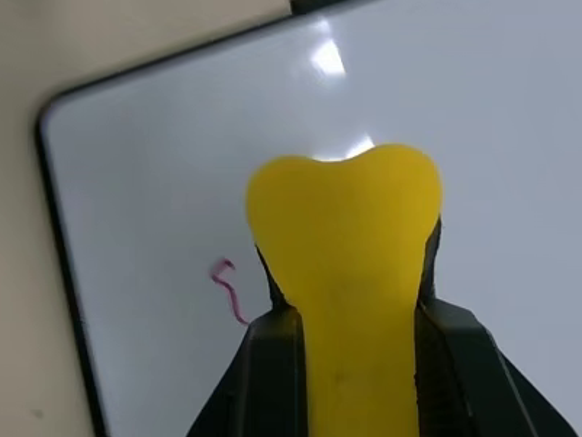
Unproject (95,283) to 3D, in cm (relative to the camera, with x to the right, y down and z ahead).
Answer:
(-5.8, 1.9, 16.9)

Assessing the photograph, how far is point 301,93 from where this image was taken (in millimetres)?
182

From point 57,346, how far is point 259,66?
4.13 inches

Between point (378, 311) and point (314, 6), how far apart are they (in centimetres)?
13.0

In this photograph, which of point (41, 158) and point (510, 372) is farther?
point (41, 158)

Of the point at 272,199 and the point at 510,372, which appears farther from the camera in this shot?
the point at 272,199

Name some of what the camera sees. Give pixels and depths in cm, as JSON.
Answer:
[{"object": "small yellow block eraser", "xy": [346, 283], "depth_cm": 9.4}]

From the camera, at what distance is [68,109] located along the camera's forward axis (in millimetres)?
184

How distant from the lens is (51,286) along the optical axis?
0.170 m

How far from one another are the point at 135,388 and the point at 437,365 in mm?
109

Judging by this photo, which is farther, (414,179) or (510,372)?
(414,179)

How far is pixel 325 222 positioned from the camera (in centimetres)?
9.9

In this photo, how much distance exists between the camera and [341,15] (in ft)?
0.621

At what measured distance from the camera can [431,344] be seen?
3.20 inches

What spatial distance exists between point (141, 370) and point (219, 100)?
8.5 centimetres

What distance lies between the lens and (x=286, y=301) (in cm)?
9.5

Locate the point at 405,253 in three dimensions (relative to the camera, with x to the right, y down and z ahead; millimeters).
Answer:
(19, 6, 96)

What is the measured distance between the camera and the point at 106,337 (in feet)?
0.540
